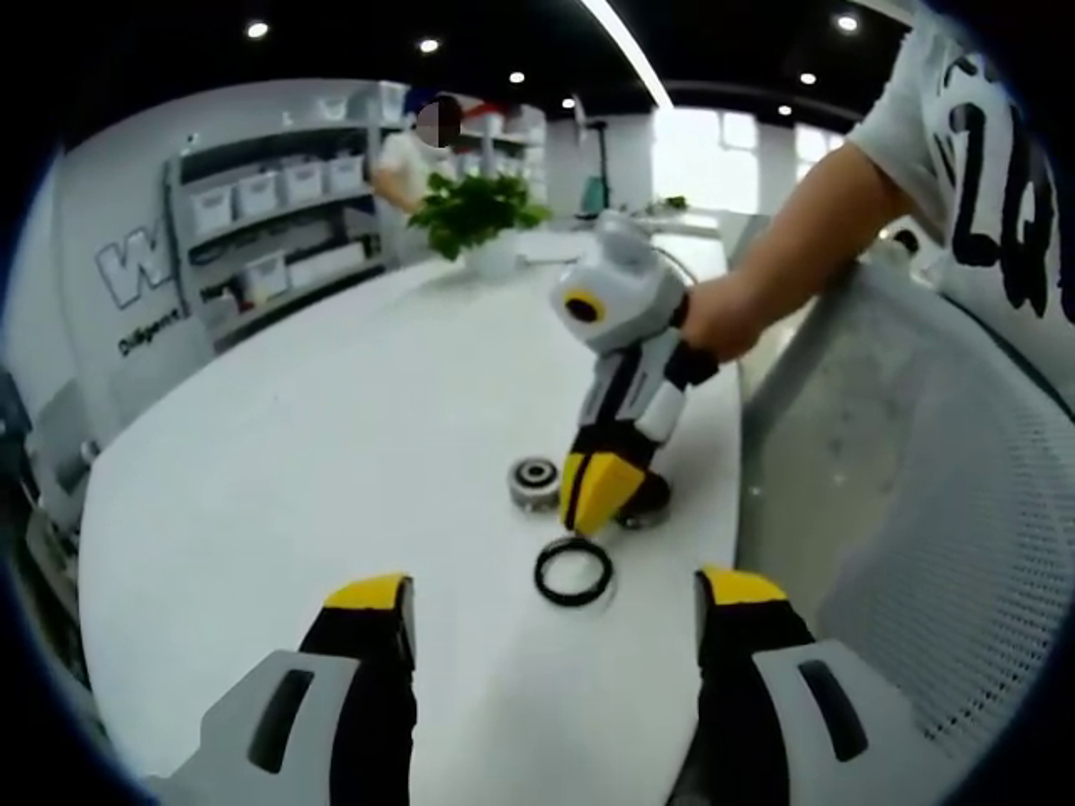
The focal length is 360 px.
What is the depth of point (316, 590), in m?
0.18
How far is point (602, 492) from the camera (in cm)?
19.5
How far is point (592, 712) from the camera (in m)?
0.13
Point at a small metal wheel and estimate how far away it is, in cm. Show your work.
Pixel: (531, 477)
Opposite edges: (533, 457), (533, 511)
Size in the image = 511 − 457 = 54 px
Actual size ≈ 3.9 cm
Depth = focal length × actual size / size in the image = 360 × 3.9 / 54 = 26.0 cm
